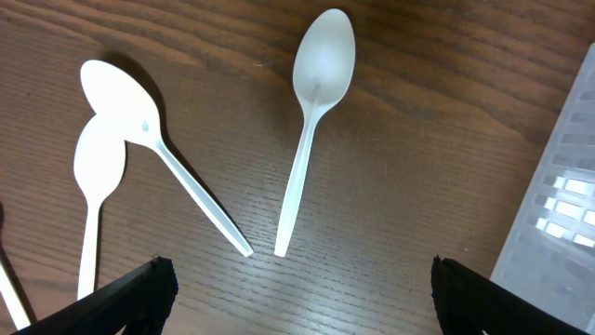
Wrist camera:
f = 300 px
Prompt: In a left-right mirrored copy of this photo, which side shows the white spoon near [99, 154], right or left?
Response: right

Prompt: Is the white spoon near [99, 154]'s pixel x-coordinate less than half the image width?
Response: yes

